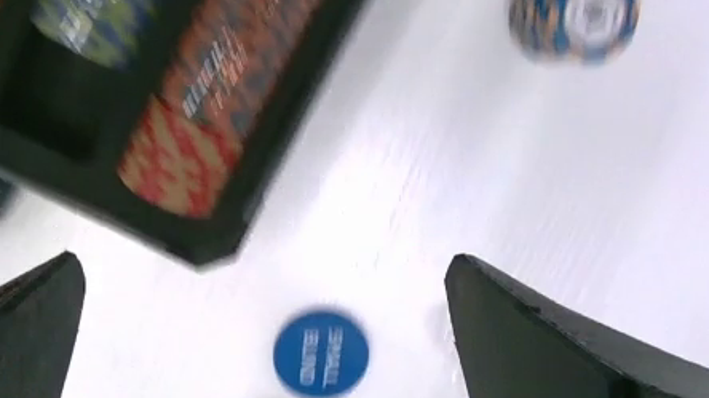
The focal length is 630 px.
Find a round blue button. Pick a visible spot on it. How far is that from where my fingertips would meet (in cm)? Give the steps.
Where the fingertips would meet: at (265, 266), depth ≈ 14.9 cm
Round blue button: at (321, 350), depth ≈ 31.9 cm
Ahead = object depth - fingertip depth = 31.9 - 14.9 = 17.0 cm
Right of the fingertips ≈ 2.5 cm
Down from the fingertips ≈ 6.6 cm
Straight-line distance = √(ahead² + right² + down²) = √(17.0² + 2.5² + 6.6²) = 18.4 cm
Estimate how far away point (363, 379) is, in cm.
32.6
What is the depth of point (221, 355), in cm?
31.8
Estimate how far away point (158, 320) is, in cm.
31.1
